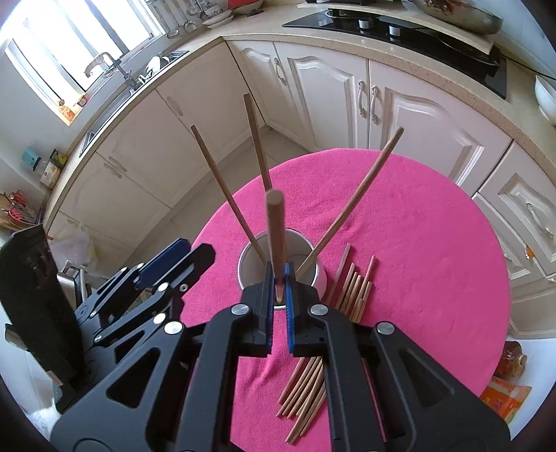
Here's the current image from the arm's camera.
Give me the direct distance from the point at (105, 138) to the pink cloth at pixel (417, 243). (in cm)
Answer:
117.4 cm
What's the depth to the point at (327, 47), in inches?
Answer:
17.7 in
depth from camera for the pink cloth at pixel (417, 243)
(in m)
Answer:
0.253 m
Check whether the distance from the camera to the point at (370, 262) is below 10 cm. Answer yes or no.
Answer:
no
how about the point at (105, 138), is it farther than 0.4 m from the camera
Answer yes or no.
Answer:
yes
